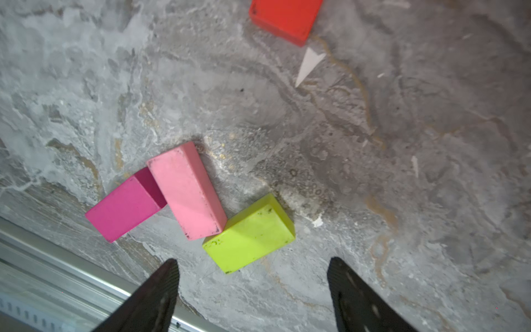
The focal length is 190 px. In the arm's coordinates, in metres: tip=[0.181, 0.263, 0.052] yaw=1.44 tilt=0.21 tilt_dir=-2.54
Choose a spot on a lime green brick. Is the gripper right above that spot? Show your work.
Lime green brick: pixel (259, 231)
Going straight down, the gripper lands at: (262, 233)
Offset right in the image ≈ -0.002 m
Offset up in the image ≈ 0.002 m
Image right, in the arm's axes = (cos(yaw), sin(yaw)) = (cos(1.44), sin(1.44)) = (0.130, 0.991)
Image up, in the arm's axes = (-sin(yaw), cos(yaw)) = (-0.991, 0.130)
Move = offset right × image right + offset up × image up = -0.002 × (0.130, 0.991) + 0.002 × (-0.991, 0.130) = (-0.002, -0.002) m
Goal = tip + move = (0.181, 0.263) + (-0.002, -0.002) = (0.179, 0.261) m
Length of the move = √((-0.002)² + (-0.002)²) = 0.003 m
Lined up (within 0.02 m)? 0.003 < 0.02, so yes
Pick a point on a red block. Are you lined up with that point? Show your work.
Red block: pixel (286, 17)
Going straight down, the gripper lands at: (262, 233)
Offset right in the image ≈ 0.010 m
Offset up in the image ≈ 0.110 m
Image right, in the arm's axes = (cos(yaw), sin(yaw)) = (cos(1.44), sin(1.44)) = (0.130, 0.991)
Image up, in the arm's axes = (-sin(yaw), cos(yaw)) = (-0.991, 0.130)
Move = offset right × image right + offset up × image up = 0.010 × (0.130, 0.991) + 0.110 × (-0.991, 0.130) = (-0.108, 0.024) m
Goal = tip + move = (0.181, 0.263) + (-0.108, 0.024) = (0.073, 0.287) m
Length of the move = √((-0.108)² + 0.024²) = 0.111 m
Lined up (within 0.02 m)? 0.111 ≥ 0.02, so no
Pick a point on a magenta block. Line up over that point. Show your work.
Magenta block: pixel (135, 201)
Going straight down, the gripper lands at: (262, 233)
Offset right in the image ≈ -0.088 m
Offset up in the image ≈ 0.016 m
Image right, in the arm's axes = (cos(yaw), sin(yaw)) = (cos(1.44), sin(1.44)) = (0.130, 0.991)
Image up, in the arm's axes = (-sin(yaw), cos(yaw)) = (-0.991, 0.130)
Move = offset right × image right + offset up × image up = -0.088 × (0.130, 0.991) + 0.016 × (-0.991, 0.130) = (-0.027, -0.085) m
Goal = tip + move = (0.181, 0.263) + (-0.027, -0.085) = (0.154, 0.178) m
Length of the move = √((-0.027)² + (-0.085)²) = 0.089 m
Lined up before moving (within 0.02 m)? 0.089 ≥ 0.02, so no
